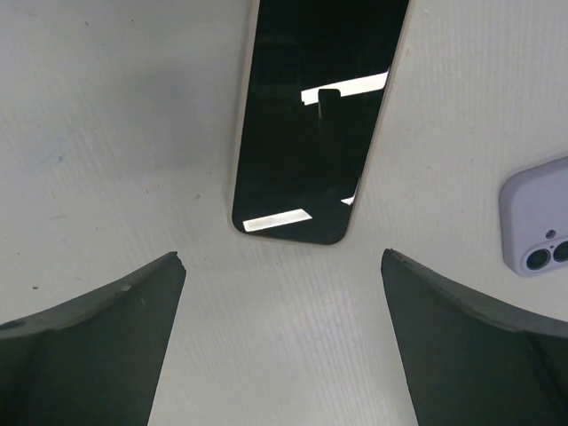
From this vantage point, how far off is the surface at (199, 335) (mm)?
The depth is 247 millimetres.
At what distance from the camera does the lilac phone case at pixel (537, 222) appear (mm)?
Maybe 218 millimetres.
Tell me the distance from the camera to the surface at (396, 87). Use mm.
About 188 millimetres.
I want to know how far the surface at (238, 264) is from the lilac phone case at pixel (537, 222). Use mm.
My estimate is 193 millimetres.
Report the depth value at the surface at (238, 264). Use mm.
It's 225 millimetres away.
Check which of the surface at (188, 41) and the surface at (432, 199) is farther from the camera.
The surface at (432, 199) lies farther out.
